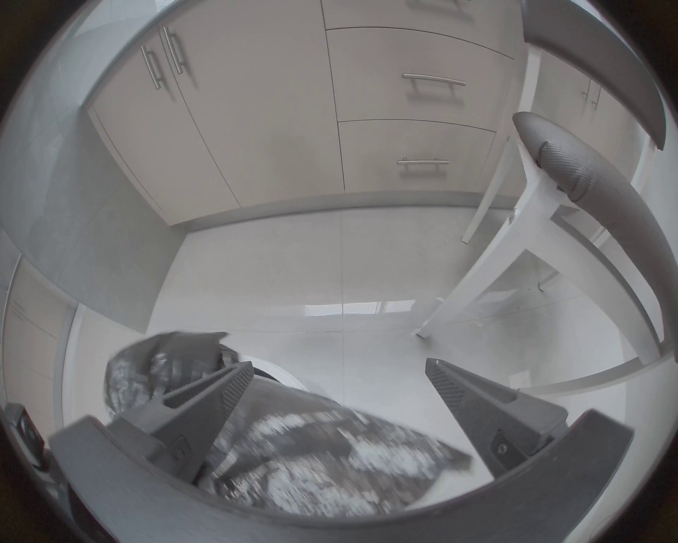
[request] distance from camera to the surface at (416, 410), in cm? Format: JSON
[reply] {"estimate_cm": 33.0}
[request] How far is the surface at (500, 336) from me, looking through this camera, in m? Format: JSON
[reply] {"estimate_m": 0.381}
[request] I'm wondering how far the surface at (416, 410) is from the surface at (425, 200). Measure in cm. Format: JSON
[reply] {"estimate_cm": 68.2}
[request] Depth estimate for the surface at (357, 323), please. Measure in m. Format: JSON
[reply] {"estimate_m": 0.454}
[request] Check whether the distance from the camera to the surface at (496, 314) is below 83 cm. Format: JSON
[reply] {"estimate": true}
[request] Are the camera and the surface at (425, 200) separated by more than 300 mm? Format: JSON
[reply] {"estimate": true}
